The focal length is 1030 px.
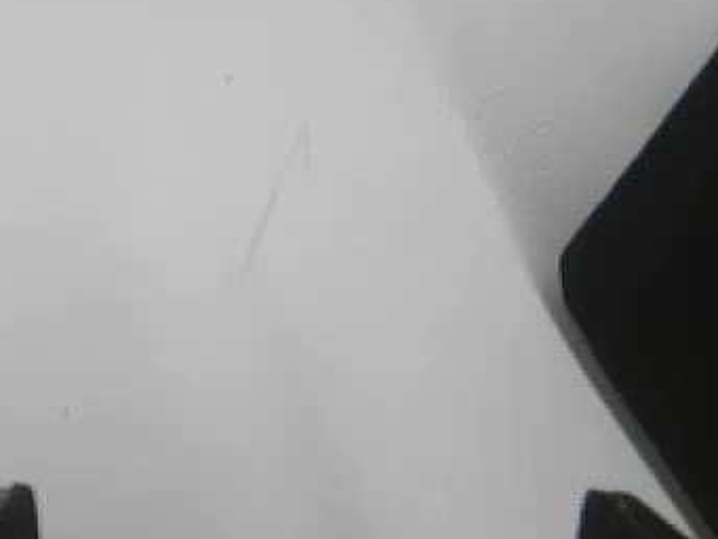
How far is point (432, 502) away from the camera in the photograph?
263 millimetres

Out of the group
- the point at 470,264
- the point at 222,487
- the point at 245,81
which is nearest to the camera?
the point at 222,487

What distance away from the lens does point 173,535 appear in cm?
25.5

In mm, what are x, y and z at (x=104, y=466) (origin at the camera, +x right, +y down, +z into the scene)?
(-66, 51, 263)

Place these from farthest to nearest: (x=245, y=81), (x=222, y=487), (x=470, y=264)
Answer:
(x=245, y=81) → (x=470, y=264) → (x=222, y=487)

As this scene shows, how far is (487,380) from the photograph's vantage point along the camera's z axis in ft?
0.923

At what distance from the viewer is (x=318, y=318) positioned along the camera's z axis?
289mm

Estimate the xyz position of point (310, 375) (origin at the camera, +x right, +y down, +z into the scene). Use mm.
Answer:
(-13, 29, 279)

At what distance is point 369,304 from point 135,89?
0.108 meters

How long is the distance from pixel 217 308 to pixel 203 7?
11.8cm

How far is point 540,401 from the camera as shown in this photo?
27.9cm

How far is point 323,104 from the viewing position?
13.00 inches

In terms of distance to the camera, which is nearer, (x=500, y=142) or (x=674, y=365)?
(x=674, y=365)

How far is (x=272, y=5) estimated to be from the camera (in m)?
0.353

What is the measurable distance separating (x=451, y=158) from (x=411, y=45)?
0.158 feet

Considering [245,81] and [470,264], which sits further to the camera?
[245,81]

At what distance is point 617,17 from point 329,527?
0.199 meters

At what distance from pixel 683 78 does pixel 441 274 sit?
10.8 cm

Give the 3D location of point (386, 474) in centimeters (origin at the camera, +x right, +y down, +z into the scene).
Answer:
(0.7, 5.3, 26.6)

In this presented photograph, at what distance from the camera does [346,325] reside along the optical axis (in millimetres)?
288

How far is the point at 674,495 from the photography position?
267 mm

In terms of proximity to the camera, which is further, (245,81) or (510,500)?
(245,81)

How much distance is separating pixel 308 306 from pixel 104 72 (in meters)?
0.110
